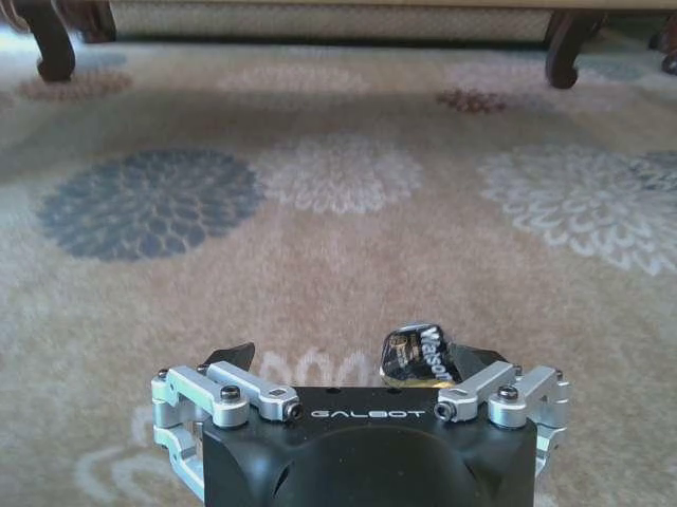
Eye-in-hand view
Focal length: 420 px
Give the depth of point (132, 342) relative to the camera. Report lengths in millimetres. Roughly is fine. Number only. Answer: 471
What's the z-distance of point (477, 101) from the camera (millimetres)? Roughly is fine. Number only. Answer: 1140
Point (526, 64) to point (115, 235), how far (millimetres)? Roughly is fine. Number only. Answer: 1475
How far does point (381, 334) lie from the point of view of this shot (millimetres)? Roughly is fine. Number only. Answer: 489
